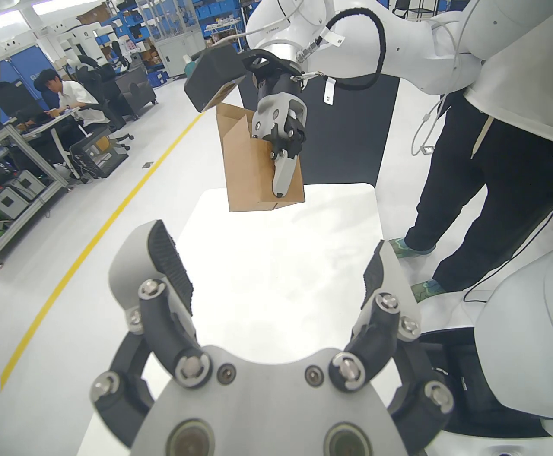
(1) Please estimate how far the carton seen at (x=247, y=173) lies from the point at (x=120, y=89).
(1) 243 cm (2) 442 cm
Solution: (2) 442 cm
(2) With the carton seen at (x=247, y=173) as zero, what's the depth of the point at (x=120, y=89)?
(1) 180 cm (2) 293 cm
Solution: (2) 293 cm
(3) Ranking the point at (x=153, y=216) and the point at (x=133, y=384) by distance from the camera, which comes out farther?
(1) the point at (x=133, y=384) (2) the point at (x=153, y=216)
Solution: (2) the point at (x=153, y=216)
